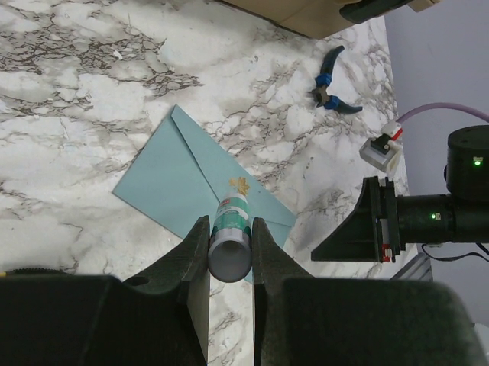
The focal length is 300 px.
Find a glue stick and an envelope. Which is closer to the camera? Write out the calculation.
Glue stick: at (230, 245), depth ≈ 10.7 cm
Envelope: at (176, 182), depth ≈ 30.1 cm
Comparison: 10.7 < 30.1
Answer: glue stick
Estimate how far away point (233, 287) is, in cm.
3.8
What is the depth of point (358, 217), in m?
0.358
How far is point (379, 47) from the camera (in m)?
0.660
